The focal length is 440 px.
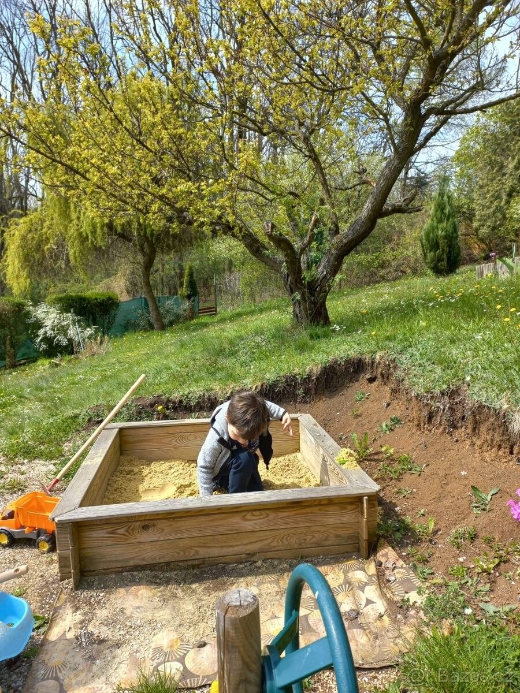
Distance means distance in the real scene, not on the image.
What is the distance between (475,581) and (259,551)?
109 cm

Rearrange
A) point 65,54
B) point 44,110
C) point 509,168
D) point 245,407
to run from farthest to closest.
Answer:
point 509,168
point 44,110
point 65,54
point 245,407

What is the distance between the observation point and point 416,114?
525 cm

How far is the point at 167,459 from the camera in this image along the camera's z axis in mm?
3824

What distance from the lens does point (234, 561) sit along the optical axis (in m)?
2.49

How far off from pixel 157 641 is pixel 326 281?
4708 mm

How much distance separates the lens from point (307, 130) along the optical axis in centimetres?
610

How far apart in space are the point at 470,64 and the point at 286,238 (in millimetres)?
3875

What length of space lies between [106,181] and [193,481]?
4.40m

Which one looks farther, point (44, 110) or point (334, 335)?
point (44, 110)

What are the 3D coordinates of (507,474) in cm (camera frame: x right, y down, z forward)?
(142, 74, 254)

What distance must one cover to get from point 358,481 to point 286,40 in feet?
15.7

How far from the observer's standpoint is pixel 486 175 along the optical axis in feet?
53.4

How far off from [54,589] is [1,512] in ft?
4.13

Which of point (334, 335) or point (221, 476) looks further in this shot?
point (334, 335)

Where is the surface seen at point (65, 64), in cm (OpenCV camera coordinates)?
(-247, -358, 562)

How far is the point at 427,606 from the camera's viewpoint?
2018 mm

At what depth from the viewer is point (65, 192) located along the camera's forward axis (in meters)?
7.14

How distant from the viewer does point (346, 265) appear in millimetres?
18281

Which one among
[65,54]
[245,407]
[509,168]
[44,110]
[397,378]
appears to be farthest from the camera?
[509,168]

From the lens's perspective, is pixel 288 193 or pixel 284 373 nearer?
pixel 284 373

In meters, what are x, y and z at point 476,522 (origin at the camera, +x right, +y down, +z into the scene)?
(1.16, 0.95, 2.38)

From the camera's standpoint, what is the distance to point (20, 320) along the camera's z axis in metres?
13.4
